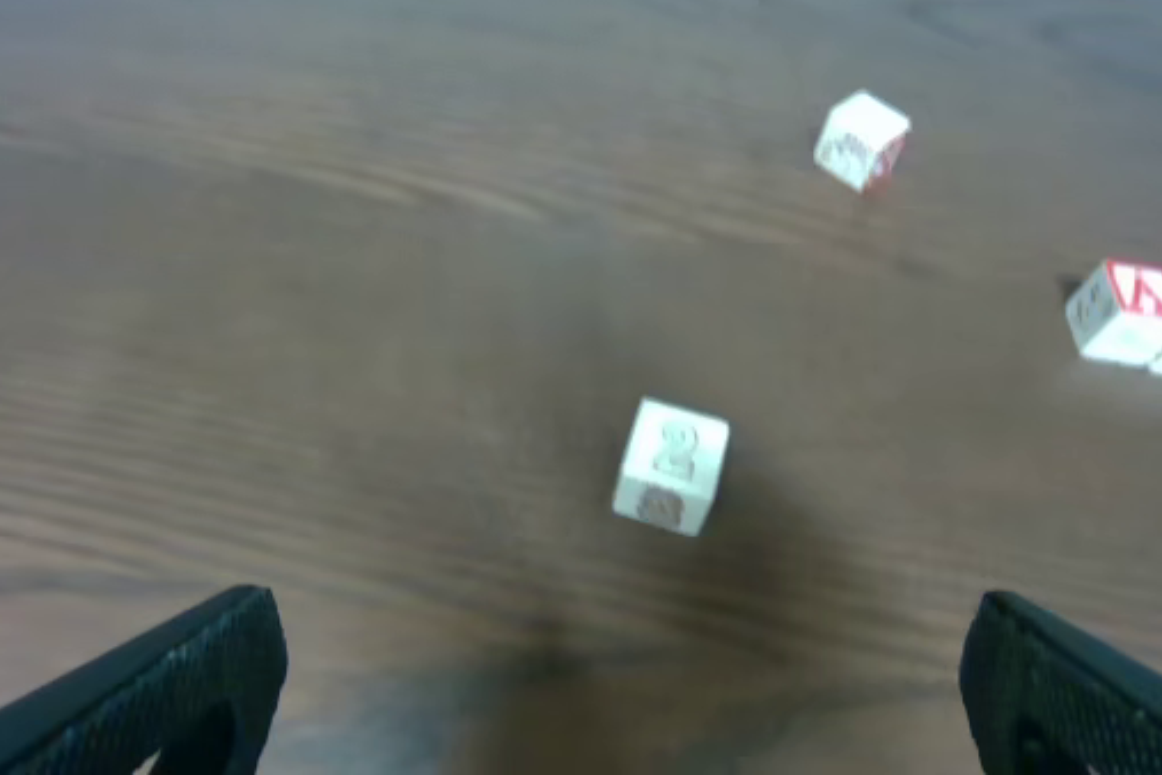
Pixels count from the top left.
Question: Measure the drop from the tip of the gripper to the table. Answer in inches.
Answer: 5.6

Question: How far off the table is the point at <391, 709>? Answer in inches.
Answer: 0.0

